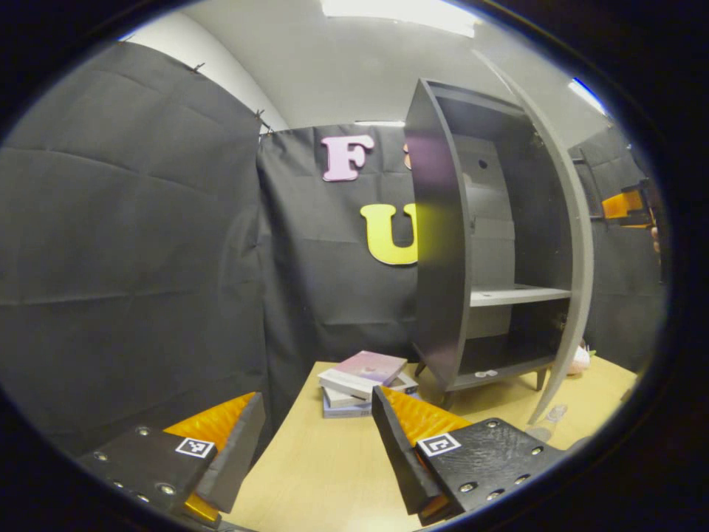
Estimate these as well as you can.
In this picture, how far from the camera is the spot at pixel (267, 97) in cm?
About 200.7 cm

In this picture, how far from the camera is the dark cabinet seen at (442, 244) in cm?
About 54.2 cm

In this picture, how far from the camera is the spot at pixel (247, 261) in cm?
About 94.4 cm

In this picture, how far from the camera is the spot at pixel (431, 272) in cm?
About 62.2 cm

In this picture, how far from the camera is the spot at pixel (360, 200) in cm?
About 111.7 cm

